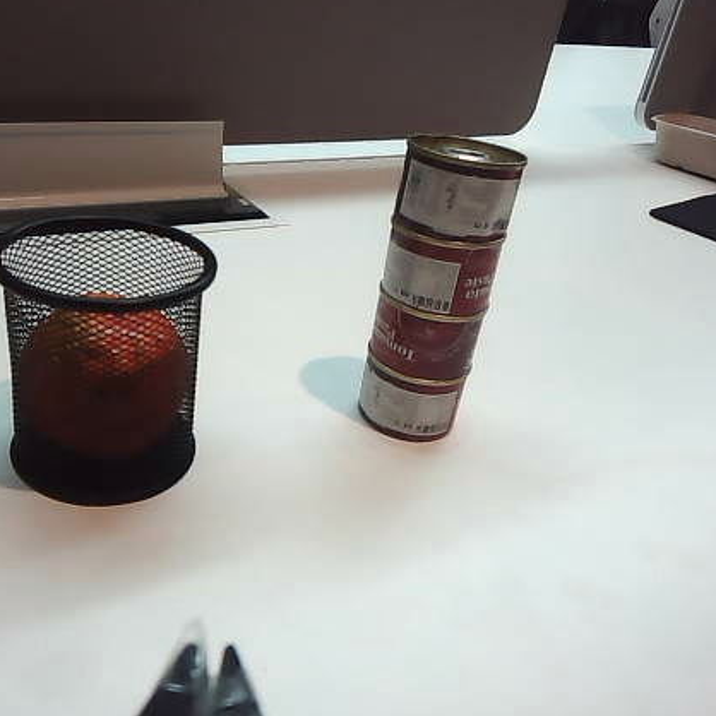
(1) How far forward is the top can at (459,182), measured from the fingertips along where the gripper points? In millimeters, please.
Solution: 265 mm
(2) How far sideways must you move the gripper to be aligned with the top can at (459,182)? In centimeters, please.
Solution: Right 8.3 cm
